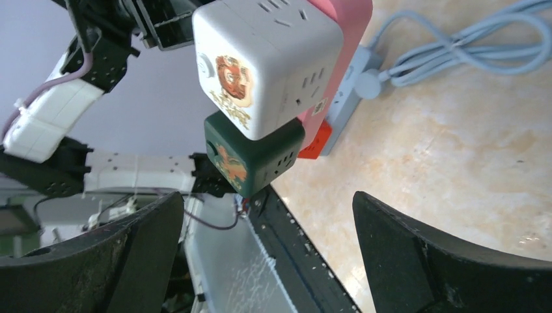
Operator: Do we move right or left to line up with the green socket cube?
Robot: Left.
Operator: What depth does the camera see the green socket cube at in cm?
Robot: Approximately 18.2 cm.
